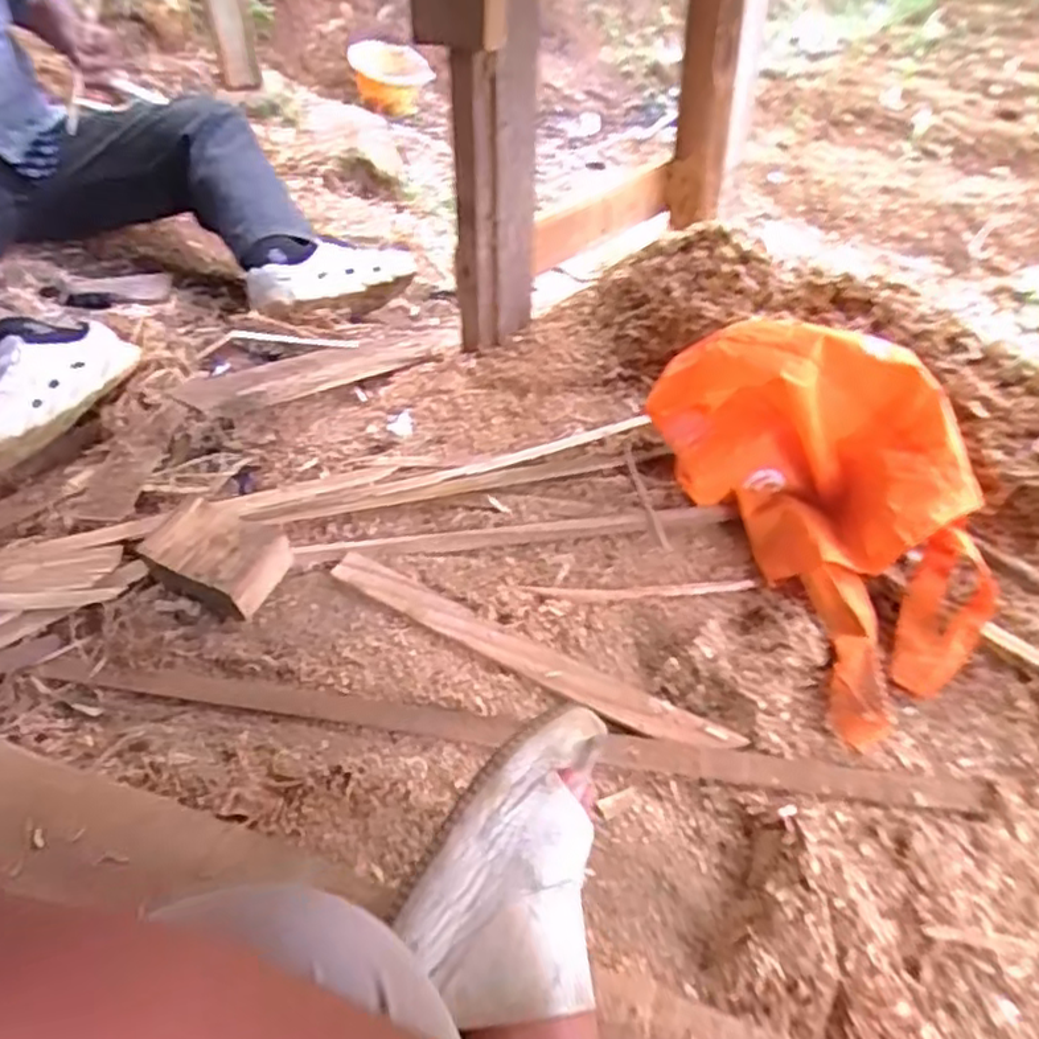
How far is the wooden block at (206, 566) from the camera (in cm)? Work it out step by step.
Edge pixels: (161, 524), (276, 587)
True size ≈ 12.9 cm
Apparent size = √((276 − 161)² + (587 − 524)²) = 131 px
Focal length ≈ 810 px
Distance = focal length × true size / apparent size = 810 × 12.9 / 131 = 79.8 cm
